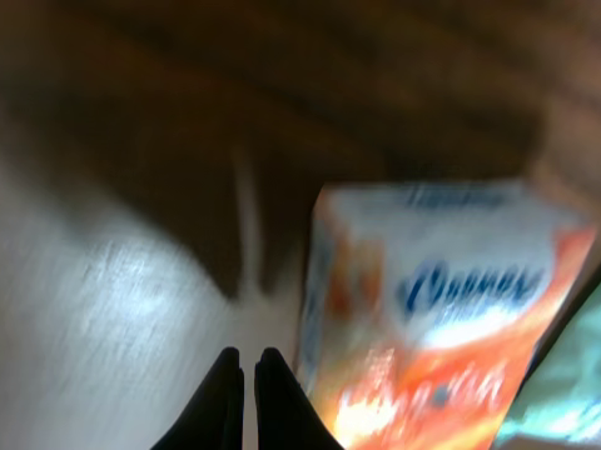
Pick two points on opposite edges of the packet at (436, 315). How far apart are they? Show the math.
Physical span ~ 5.6 cm
Opposite edges: (303, 315), (554, 315)
Span in the image = 554 - 303 = 251 px
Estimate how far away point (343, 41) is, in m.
0.078
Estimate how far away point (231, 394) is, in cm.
7.5
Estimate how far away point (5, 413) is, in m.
0.112
